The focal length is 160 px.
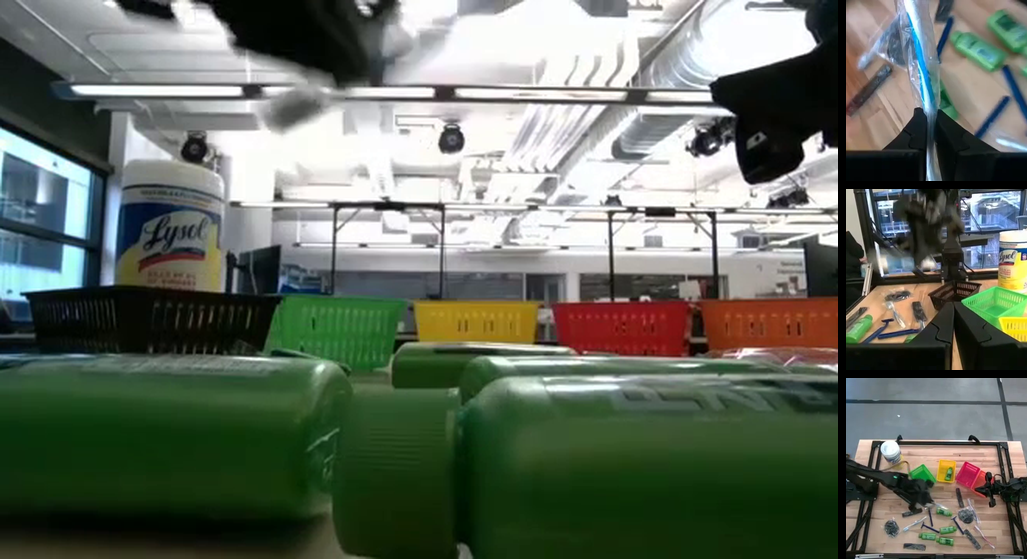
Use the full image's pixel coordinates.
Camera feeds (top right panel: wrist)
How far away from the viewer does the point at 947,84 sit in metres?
0.296

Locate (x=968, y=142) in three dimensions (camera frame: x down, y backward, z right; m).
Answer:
(0.020, -0.066, 0.012)

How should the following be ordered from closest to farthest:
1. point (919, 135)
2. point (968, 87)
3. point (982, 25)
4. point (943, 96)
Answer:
1. point (919, 135)
2. point (943, 96)
3. point (968, 87)
4. point (982, 25)

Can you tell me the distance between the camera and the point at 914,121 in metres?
0.085

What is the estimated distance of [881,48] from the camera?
347 millimetres

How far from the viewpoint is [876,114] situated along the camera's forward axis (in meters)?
0.296

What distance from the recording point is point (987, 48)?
0.280 m

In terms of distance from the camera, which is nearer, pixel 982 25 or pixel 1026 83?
pixel 1026 83

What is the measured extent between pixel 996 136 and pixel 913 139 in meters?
0.216

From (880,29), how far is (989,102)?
0.289m

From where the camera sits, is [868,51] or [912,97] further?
[868,51]

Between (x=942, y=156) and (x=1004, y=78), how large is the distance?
0.783ft

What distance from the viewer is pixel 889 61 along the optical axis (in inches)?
13.21

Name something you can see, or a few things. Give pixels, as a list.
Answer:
- clear-wrapped toothbrush (919, 65)

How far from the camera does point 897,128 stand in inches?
11.05

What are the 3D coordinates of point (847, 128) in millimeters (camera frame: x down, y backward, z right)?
(74, -295, -173)

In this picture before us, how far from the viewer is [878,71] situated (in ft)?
1.087

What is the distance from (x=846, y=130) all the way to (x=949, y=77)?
0.221 meters
